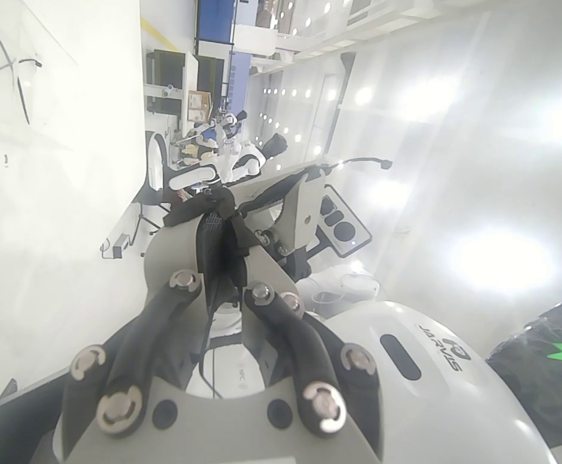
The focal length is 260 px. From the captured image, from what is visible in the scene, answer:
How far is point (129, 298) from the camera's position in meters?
2.766

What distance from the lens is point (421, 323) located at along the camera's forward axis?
1.523 feet

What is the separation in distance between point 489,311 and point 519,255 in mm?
839

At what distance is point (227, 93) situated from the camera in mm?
5670

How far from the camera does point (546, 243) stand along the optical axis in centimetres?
387.1

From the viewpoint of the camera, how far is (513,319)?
408.9 centimetres

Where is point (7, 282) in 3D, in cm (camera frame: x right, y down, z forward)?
(-27.0, 5.1, 21.8)

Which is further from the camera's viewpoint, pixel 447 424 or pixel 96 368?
pixel 447 424

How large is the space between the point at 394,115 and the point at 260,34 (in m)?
3.100

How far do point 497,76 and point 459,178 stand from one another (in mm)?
1368

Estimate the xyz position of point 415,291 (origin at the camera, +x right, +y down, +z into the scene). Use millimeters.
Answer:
(2187, 1002, 5148)

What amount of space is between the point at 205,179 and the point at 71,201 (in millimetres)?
2328

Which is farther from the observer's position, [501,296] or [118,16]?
[501,296]

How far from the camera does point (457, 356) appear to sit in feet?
1.379

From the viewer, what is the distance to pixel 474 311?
446.9 cm

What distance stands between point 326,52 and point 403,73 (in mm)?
1999

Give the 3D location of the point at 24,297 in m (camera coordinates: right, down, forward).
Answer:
(-0.280, 0.073, 0.246)

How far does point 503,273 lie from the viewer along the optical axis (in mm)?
4195

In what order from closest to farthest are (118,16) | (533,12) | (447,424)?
(447,424)
(118,16)
(533,12)

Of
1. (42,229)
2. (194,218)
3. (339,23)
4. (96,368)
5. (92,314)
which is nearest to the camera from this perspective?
(96,368)

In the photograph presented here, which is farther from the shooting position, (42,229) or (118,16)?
(118,16)

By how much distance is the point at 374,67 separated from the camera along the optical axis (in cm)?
552.7

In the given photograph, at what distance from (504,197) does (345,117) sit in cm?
321.1
